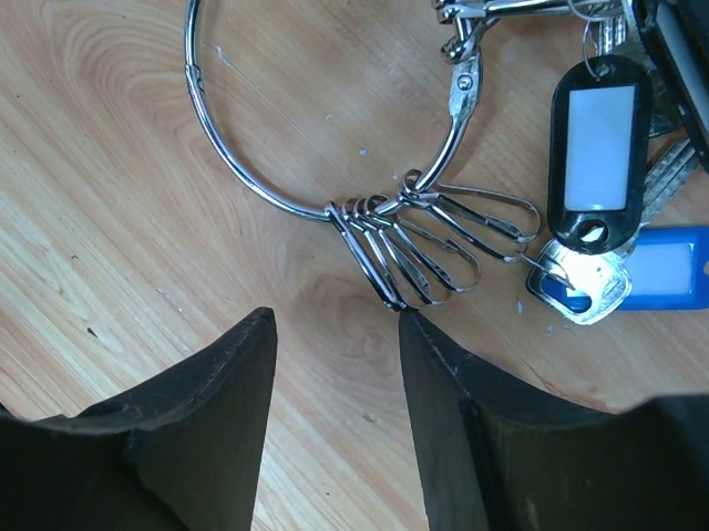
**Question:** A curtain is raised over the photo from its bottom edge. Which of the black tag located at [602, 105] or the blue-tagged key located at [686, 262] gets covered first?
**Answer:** the blue-tagged key

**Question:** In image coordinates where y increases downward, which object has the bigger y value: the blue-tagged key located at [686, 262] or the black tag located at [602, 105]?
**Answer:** the blue-tagged key

